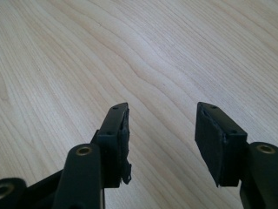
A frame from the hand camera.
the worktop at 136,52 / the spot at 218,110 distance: 4.4 in
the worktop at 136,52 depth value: 7.0 in
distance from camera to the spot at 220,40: 6.8 in
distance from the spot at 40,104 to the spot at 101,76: 2.4 in
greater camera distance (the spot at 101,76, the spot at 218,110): The spot at 101,76
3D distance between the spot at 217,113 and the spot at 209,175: 3.1 in
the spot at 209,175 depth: 5.5 in
